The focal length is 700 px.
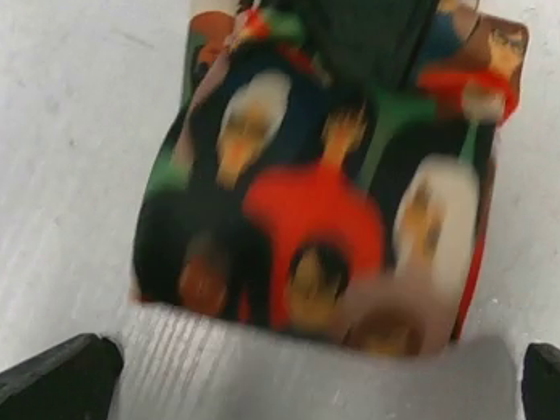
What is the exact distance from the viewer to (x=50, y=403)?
4.71 inches

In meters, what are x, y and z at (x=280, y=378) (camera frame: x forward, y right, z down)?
(0.154, 0.000, 0.038)

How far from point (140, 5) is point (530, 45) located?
0.09 metres

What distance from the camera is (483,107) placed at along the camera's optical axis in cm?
12.5

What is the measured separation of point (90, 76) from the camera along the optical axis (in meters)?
0.17

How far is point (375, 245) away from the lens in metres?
0.11

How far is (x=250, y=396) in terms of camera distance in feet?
0.50

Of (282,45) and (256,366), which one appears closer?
(282,45)

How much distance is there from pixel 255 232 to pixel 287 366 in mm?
50

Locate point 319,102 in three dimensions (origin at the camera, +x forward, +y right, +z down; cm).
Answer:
(11.9, 0.7, -1.8)

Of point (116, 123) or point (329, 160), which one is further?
point (116, 123)

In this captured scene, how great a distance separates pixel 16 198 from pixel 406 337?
9.5 centimetres

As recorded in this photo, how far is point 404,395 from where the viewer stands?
0.15 metres

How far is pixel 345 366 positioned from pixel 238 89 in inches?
2.68

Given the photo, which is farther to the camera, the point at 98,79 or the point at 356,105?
the point at 98,79

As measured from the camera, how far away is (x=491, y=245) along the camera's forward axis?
0.16 m

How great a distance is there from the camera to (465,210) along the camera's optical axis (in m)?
0.11

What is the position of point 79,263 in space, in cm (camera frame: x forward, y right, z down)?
(15.9, -4.4, 1.2)

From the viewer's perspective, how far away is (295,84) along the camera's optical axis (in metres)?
0.12

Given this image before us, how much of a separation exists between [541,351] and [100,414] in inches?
3.56

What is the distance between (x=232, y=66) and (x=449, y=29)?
4.3cm
